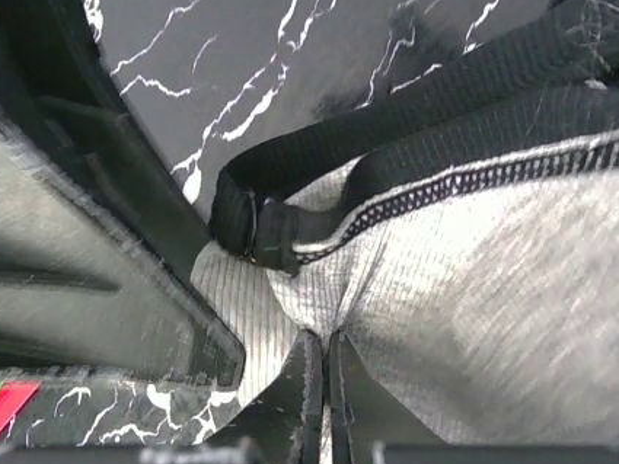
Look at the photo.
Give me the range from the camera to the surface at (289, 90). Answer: 20.1 cm.
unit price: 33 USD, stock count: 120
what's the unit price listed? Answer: The unit price is 33 USD.
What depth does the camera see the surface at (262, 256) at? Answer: 14.6 cm.
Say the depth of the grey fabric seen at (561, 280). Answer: 12.7 cm.
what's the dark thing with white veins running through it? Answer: It's a black marble-patterned surface.
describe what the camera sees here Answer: A close-up of the gripper's dark jaws at a piece of grey fabric with a black band and stitched edge, on a black surface with white marble veins, with another grey and black item on the left.
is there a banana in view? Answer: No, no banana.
